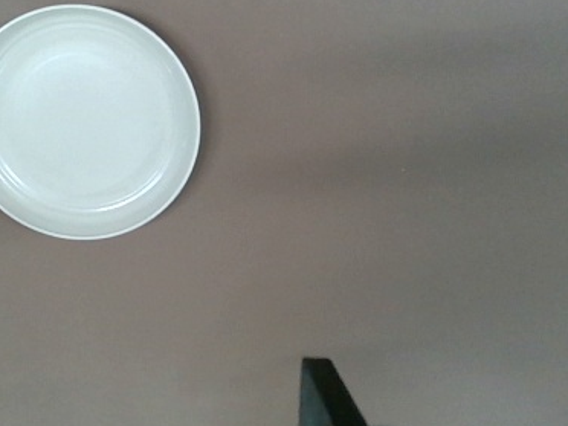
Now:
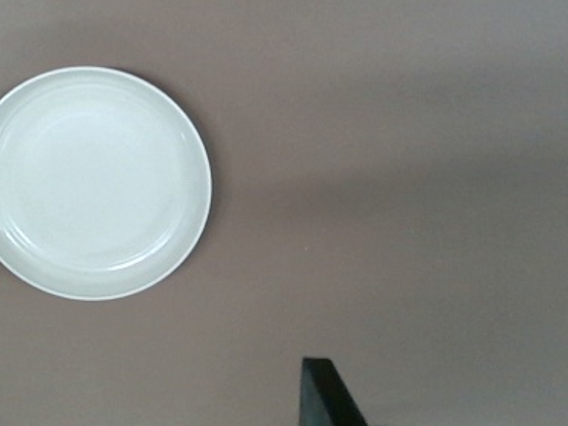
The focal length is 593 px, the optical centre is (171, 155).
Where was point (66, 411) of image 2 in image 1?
[63, 349]
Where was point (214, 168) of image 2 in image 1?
[203, 110]
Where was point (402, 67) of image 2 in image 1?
[392, 2]
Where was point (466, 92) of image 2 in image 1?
[458, 26]
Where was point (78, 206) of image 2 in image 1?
[69, 147]
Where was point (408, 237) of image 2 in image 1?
[398, 174]
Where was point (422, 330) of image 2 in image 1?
[412, 267]
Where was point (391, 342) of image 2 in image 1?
[381, 279]
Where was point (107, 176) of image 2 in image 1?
[97, 116]
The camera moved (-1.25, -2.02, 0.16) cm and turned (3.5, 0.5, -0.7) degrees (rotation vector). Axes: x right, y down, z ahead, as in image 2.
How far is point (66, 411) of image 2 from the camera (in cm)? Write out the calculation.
Same point in image 1: (63, 349)
Lens distortion: small
Corrected for the turn = (63, 349) rotated by (-3.5, -0.5, 0.7) degrees = (53, 389)
Disparity in y = 389 - 411 = -22 px
Pixels from centre = 389 - 155 = 234 px
Depth = (focal length · move down - pixels from centre · move ahead) / disparity = (593 · (-2.02) - 234 · 0.16) / (-22) = (-1197.86 - 37.44) / (-22) = -1235.3 / (-22) = 56.1 cm
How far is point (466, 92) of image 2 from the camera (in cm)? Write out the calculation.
Same point in image 1: (458, 26)
Lens distortion: small
Corrected for the turn = (458, 26) rotated by (-3.5, -0.5, 0.7) degrees = (450, 67)
Disparity in y = 67 - 92 = -25 px
Pixels from centre = 67 - 155 = -88 px
Depth = (focal length · move down - pixels from centre · move ahead) / disparity = (593 · (-2.02) - (-88) · 0.16) / (-25) = (-1197.86 - (-14.08)) / (-25) = -1183.78 / (-25) = 47.4 cm
